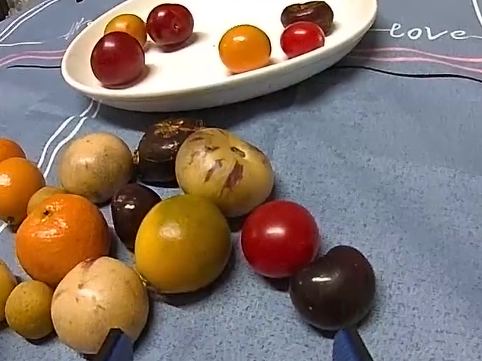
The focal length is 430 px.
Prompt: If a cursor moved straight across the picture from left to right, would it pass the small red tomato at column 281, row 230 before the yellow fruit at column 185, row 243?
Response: no

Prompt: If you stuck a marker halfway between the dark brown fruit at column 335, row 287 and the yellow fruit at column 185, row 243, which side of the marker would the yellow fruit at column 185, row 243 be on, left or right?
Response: left

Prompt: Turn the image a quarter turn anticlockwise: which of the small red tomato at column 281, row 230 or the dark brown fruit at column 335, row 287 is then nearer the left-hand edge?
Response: the small red tomato

